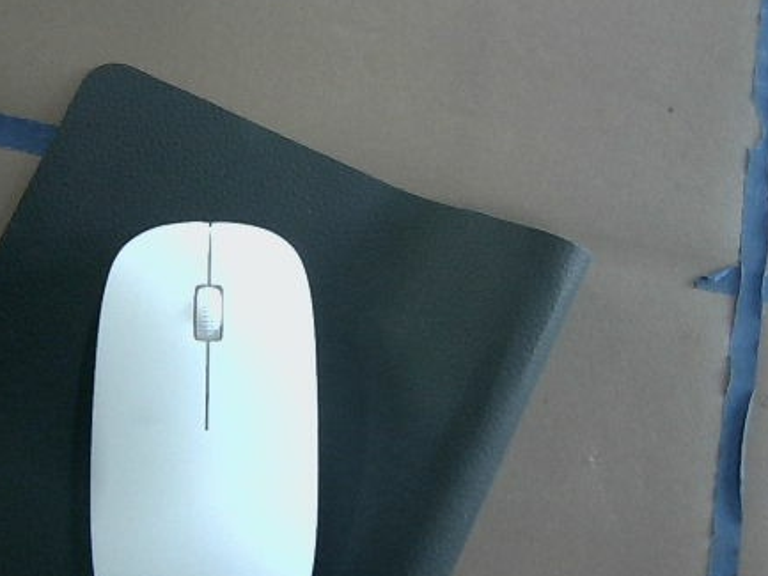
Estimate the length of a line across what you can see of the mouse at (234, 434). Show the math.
Actual size ~ 5.8 cm
Opposite edges: (93, 434), (316, 434)
Size in the image = 316 - 93 = 223 px
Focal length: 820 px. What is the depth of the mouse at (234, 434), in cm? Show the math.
Depth = focal length * actual size / size in the image = 820 * 5.8 / 223 = 21.3 cm
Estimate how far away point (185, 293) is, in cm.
21.9
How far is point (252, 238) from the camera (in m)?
0.23
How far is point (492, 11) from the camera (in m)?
0.27
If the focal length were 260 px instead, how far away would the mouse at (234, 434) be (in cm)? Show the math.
Depth = focal length * actual size / size in the image = 260 * 5.8 / 223 = 6.8 cm
